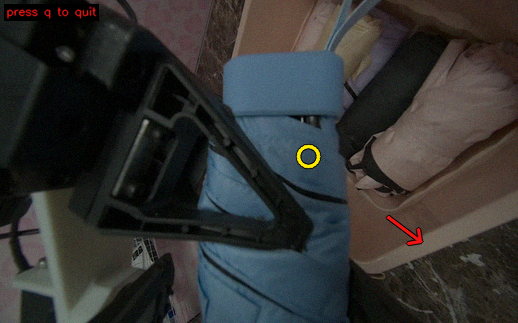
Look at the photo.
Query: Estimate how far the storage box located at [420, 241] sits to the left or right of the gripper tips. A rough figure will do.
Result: 5 inches right
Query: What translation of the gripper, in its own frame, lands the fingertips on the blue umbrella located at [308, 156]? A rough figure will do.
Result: 1 inch right, 2 inches up, 0 inches forward
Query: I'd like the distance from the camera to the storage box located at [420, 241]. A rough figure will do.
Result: 6 inches
